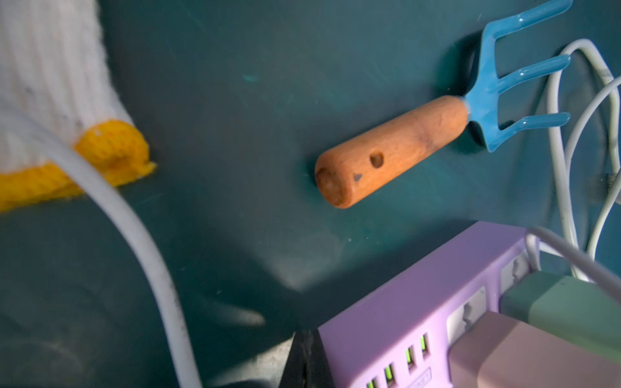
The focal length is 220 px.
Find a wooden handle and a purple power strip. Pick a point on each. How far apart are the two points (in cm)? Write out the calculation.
Wooden handle: pixel (365, 162), depth ≈ 8.0 cm
Purple power strip: pixel (369, 336), depth ≈ 9.0 cm
Offset across the image ≈ 6.5 cm
Depth offset = 9.0 − 8.0 = 1.0 cm
Total distance = √(offset across the image² + depth offset²) = √(6.5² + 1.0²) = 6.6 cm
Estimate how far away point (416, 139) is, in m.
0.090
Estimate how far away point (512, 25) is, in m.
0.129
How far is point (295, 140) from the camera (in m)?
0.090
